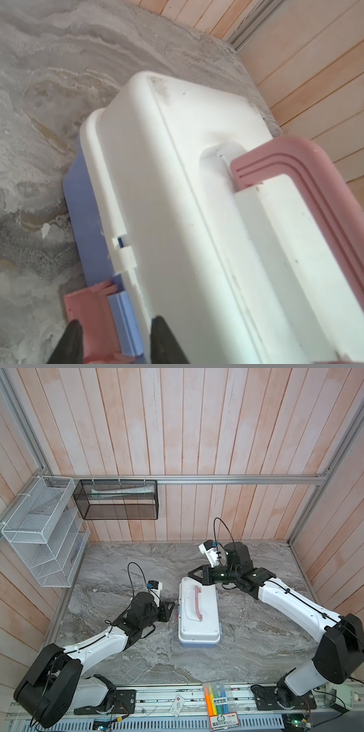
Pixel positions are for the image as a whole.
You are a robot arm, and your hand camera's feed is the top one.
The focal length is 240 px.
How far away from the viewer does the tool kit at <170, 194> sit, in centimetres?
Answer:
Roughly 12.2 cm.
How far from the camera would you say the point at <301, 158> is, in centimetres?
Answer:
The depth is 14.4 cm.
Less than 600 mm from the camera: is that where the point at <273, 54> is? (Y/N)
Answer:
N
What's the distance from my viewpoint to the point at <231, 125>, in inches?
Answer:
Roughly 7.4 in.
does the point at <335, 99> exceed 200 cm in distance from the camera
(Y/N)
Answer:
N
